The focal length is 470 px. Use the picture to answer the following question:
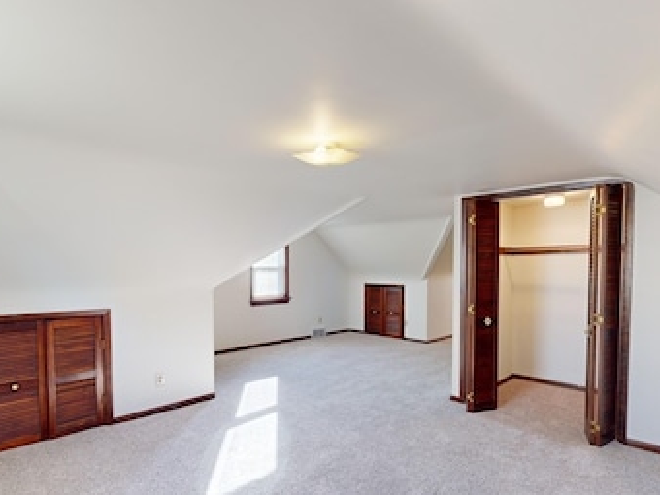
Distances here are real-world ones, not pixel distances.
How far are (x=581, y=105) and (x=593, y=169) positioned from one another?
5.81 ft

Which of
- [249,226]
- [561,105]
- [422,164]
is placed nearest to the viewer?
[561,105]

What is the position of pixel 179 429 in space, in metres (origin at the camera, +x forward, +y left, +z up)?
(3.76, 1.26, -1.53)

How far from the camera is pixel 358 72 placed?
1.69 m

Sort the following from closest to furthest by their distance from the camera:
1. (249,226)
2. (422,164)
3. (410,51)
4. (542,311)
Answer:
1. (410,51)
2. (422,164)
3. (249,226)
4. (542,311)

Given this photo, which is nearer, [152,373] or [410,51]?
[410,51]

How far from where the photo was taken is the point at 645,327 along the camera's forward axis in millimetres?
3559

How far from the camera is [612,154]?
261cm

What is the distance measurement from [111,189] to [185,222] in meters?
0.71

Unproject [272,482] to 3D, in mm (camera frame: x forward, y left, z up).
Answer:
(2864, 369, -1500)

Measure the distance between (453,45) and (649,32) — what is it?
1.73 ft

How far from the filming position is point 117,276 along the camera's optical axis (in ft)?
12.5

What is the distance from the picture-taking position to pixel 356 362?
6.22 metres

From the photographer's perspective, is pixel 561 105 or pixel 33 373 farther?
pixel 33 373

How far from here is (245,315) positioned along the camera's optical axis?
23.4 feet

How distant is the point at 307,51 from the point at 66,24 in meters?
0.69

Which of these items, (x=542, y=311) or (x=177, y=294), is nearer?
(x=177, y=294)

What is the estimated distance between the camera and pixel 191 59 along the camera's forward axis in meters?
1.57

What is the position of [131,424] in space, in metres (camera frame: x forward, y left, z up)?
(3.89, 1.73, -1.54)

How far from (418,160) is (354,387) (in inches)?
115

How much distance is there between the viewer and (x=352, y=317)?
28.6 ft

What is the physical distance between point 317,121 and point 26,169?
1.63 meters

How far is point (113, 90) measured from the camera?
1779 millimetres
